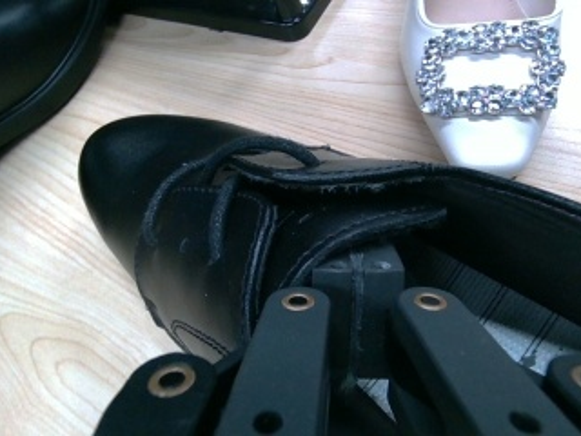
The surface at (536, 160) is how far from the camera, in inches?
Around 7.2 in
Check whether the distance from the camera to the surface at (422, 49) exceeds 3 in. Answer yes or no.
Yes
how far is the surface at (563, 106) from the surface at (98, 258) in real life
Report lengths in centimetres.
Around 25.9 cm
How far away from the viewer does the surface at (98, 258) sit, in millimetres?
Around 222 mm
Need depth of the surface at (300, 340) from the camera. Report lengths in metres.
Around 0.062 m
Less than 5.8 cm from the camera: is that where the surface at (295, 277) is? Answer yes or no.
No
